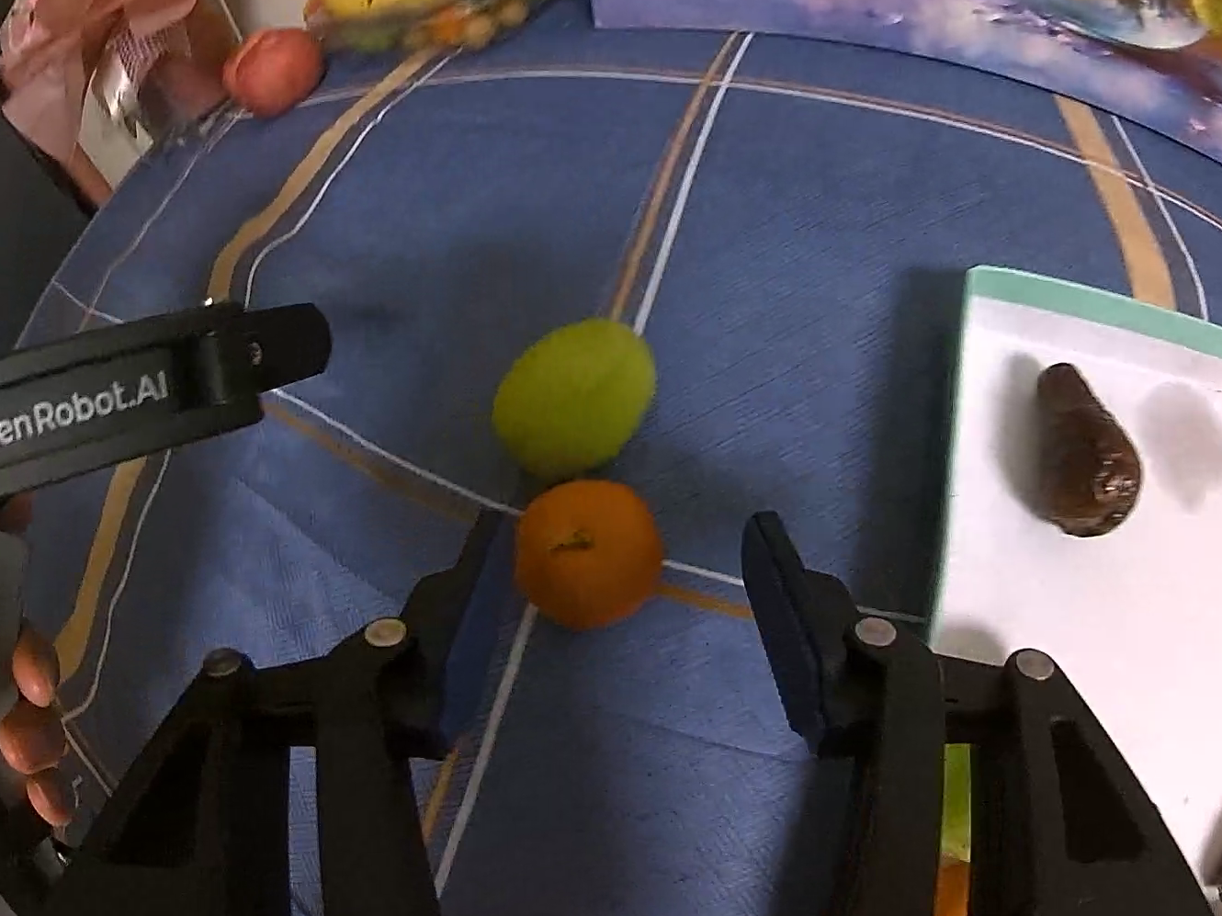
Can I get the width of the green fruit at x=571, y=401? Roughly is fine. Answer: The real width of the green fruit at x=571, y=401 is roughly 47 millimeters.
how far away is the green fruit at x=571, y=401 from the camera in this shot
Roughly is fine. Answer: The green fruit at x=571, y=401 lies at roughly 145 millimeters from the camera.
